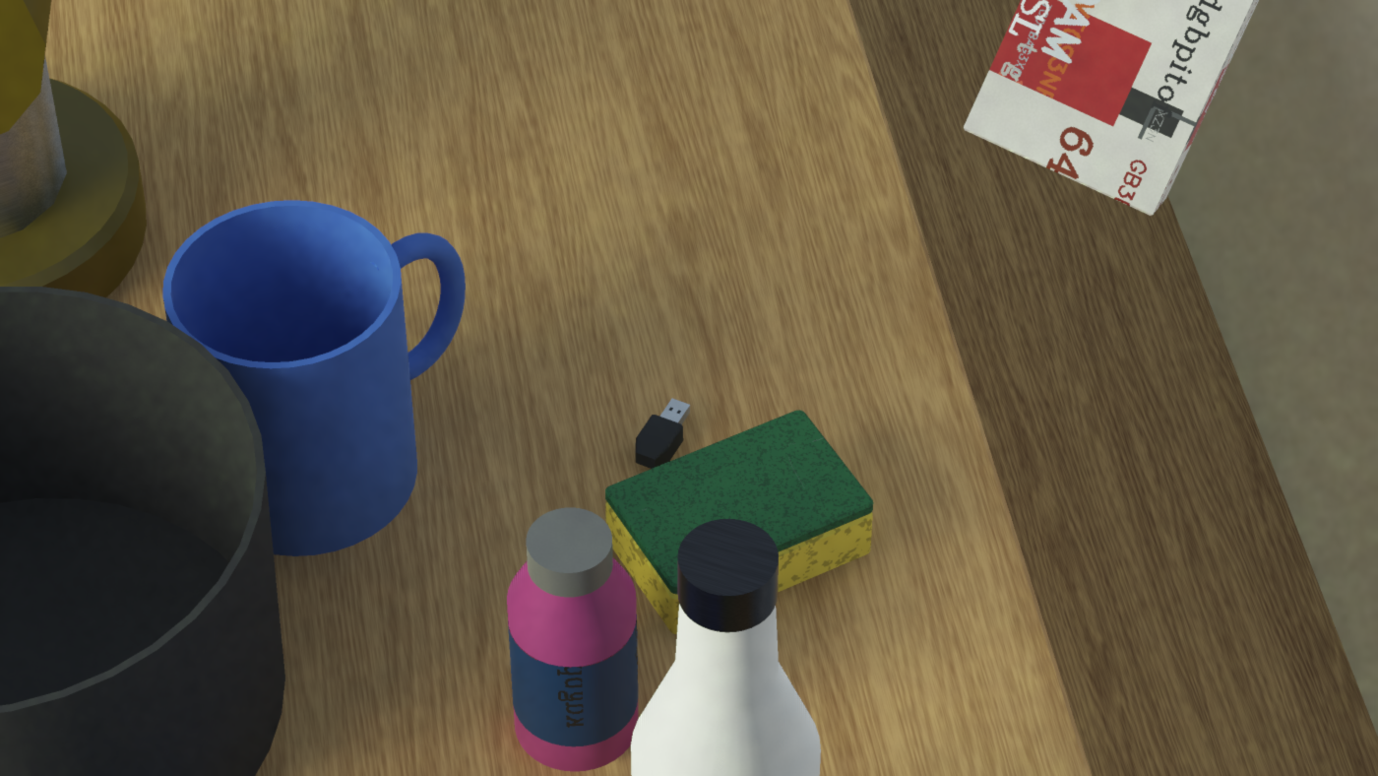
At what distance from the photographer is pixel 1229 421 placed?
2.19m

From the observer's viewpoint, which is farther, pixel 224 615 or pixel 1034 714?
pixel 1034 714

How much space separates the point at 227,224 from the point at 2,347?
9.6cm

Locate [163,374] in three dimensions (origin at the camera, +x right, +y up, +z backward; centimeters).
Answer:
(-19.4, 0.5, -125.6)

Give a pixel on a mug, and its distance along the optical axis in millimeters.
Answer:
[336, 398], 1255 millimeters

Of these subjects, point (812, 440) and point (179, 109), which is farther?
point (179, 109)

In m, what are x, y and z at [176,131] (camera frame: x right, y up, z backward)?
(-0.222, 0.111, -1.477)

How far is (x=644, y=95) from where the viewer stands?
149.3 centimetres

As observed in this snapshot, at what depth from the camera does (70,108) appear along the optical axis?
1.44 m

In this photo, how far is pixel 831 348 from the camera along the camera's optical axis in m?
1.39

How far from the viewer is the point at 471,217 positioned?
56.72 inches

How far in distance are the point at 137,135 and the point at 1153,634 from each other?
83.3 cm

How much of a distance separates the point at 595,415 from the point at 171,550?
0.18 metres

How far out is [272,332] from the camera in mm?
1341

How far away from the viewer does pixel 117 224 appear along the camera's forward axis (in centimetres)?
139.2

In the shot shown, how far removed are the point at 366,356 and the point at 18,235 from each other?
208mm

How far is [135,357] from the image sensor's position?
1.26 meters

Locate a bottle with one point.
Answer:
(573,644)

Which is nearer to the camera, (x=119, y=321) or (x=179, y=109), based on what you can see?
(x=119, y=321)
